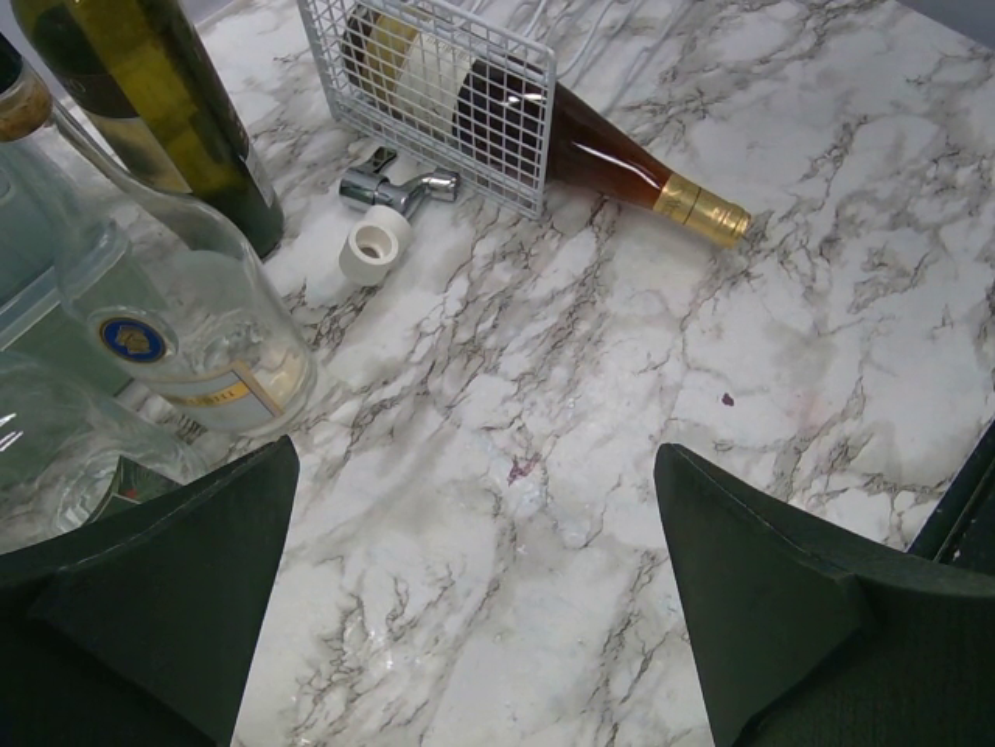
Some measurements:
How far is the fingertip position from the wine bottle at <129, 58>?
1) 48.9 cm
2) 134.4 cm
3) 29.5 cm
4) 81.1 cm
3)
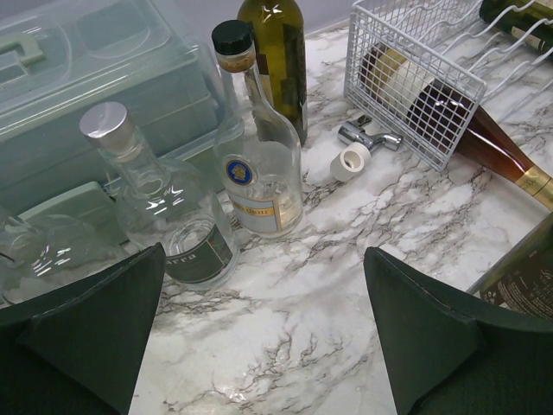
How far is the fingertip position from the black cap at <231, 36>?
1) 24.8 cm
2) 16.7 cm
2)
